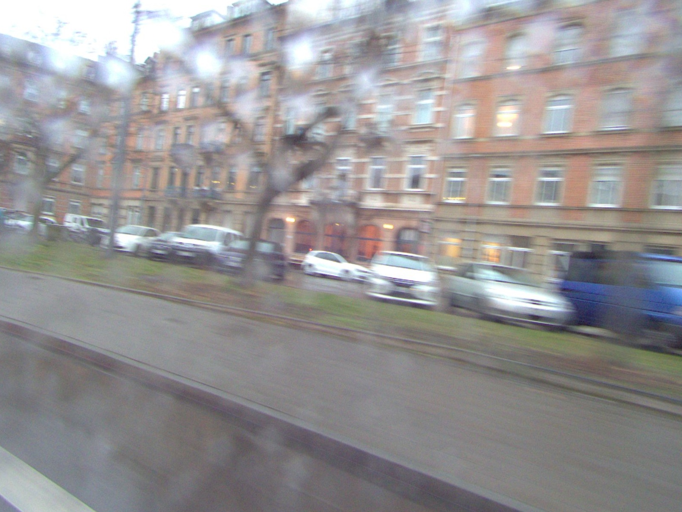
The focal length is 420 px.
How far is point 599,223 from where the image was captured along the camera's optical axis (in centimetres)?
1982

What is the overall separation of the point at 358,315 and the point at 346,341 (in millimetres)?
1833

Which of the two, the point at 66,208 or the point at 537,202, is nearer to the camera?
the point at 537,202

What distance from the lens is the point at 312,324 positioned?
23.5ft

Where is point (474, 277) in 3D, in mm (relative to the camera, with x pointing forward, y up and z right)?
(10384, -496, 3246)

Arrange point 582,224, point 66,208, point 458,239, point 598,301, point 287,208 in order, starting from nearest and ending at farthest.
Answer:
point 598,301
point 582,224
point 458,239
point 287,208
point 66,208

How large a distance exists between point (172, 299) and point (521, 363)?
258 inches

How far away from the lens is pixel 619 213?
19.5m

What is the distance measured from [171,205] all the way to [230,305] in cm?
3170

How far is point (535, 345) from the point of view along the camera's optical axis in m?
7.20

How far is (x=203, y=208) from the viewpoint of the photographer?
1372 inches

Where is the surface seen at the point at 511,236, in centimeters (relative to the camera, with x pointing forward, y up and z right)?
(2209, 98, 878)

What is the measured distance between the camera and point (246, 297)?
30.0ft

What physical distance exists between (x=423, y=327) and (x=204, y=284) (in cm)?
556

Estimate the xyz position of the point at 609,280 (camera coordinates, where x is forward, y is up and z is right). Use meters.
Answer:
(9.48, -0.53, 5.90)

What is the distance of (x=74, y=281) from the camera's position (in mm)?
9712

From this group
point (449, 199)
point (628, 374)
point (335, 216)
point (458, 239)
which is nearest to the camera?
point (628, 374)

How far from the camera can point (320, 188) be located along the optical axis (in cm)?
2866

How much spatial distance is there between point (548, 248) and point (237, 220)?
72.2 feet

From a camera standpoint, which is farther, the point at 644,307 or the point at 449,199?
the point at 449,199

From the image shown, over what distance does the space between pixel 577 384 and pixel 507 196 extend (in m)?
18.5

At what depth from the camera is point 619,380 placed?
5382 mm

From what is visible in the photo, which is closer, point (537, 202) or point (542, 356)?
point (542, 356)
